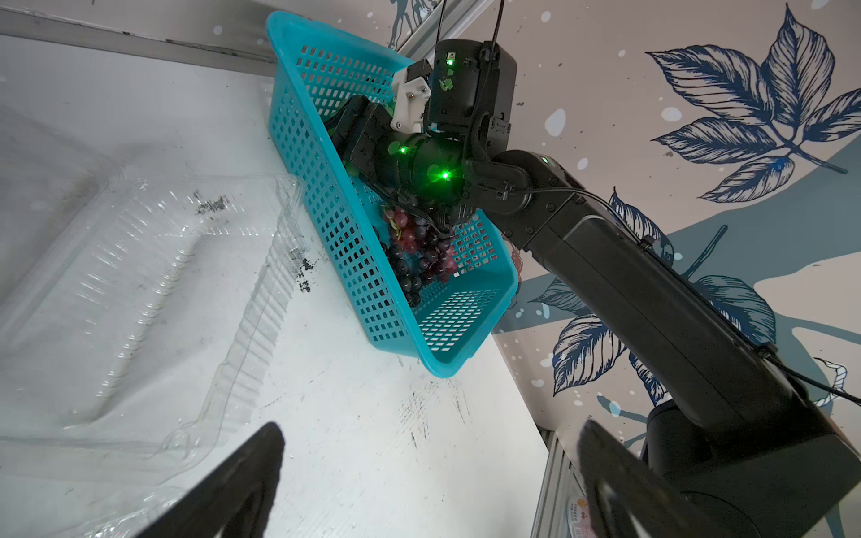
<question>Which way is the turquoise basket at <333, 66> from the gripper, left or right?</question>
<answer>It's left for the turquoise basket at <333, 66>.</answer>
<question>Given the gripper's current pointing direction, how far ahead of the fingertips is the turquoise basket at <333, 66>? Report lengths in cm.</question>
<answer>The turquoise basket at <333, 66>: 34.1cm.</answer>
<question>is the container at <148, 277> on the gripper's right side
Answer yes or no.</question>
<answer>No</answer>
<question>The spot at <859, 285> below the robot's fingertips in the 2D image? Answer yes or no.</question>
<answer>No.</answer>
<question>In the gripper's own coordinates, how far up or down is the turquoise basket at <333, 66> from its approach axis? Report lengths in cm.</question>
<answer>It's 12.0cm up in the gripper's frame.</answer>
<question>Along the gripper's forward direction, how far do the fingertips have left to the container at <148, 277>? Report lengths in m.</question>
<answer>The container at <148, 277>: 0.136m.</answer>
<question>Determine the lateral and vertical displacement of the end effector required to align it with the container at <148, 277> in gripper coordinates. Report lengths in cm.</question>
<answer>The gripper should go 21.1cm left and 2.4cm down.</answer>
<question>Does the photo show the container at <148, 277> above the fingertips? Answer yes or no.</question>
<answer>Yes.</answer>
